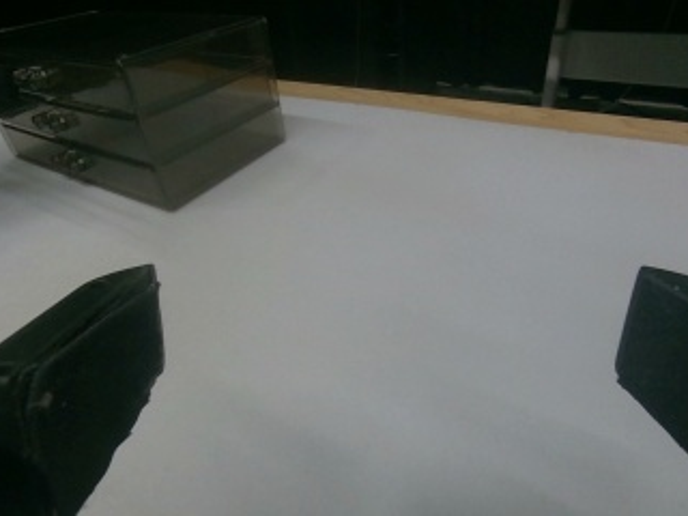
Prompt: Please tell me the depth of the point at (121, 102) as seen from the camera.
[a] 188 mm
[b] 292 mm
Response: b

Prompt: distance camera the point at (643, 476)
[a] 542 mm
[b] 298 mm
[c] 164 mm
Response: c

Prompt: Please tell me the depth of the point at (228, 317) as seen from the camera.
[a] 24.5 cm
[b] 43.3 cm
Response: a

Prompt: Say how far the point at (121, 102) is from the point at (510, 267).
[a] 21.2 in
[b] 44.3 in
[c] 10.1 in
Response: c

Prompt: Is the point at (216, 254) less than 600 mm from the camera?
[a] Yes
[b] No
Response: a

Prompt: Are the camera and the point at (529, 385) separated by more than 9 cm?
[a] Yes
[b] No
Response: a

